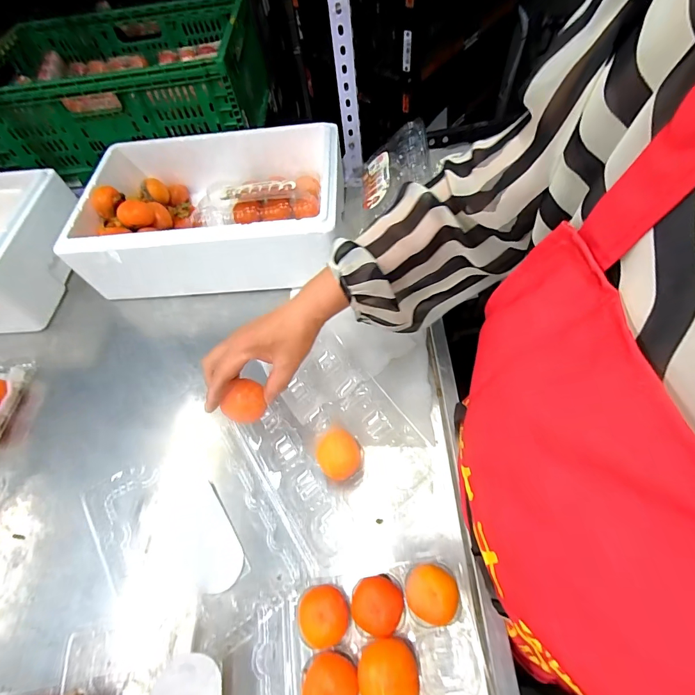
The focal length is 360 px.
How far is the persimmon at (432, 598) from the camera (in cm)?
37.7
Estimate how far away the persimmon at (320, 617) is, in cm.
37.4
